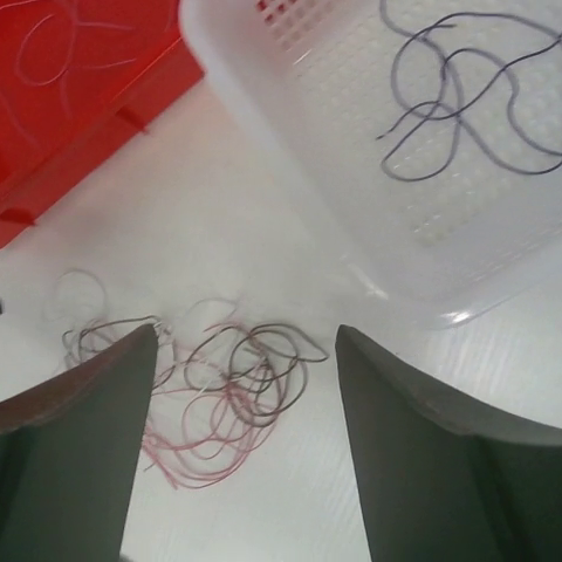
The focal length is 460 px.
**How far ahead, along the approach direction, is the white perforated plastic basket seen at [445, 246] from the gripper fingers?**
15.5 cm.

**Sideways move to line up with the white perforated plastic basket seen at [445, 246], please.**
Right 14.8 cm.

